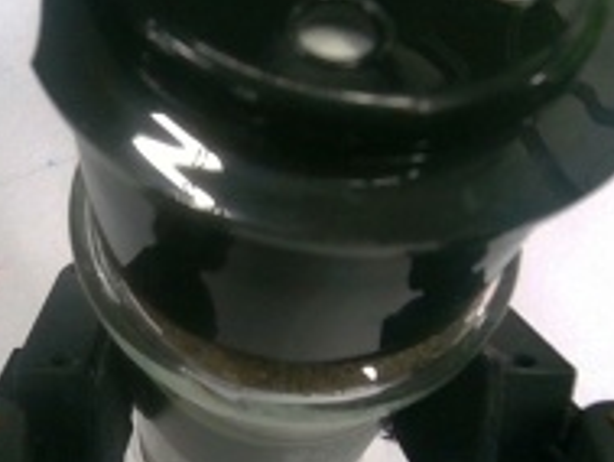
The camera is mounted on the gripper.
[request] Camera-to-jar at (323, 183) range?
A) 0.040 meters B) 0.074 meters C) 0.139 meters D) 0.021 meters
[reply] A)
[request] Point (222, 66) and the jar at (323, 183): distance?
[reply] 0.008 meters
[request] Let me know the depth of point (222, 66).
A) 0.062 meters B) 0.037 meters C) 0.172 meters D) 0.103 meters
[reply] B)
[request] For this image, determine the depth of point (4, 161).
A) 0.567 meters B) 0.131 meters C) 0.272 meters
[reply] C)
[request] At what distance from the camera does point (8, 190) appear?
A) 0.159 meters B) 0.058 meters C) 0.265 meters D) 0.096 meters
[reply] C)
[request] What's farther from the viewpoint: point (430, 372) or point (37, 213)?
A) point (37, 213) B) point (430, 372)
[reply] A)
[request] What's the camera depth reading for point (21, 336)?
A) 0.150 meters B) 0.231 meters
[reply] B)
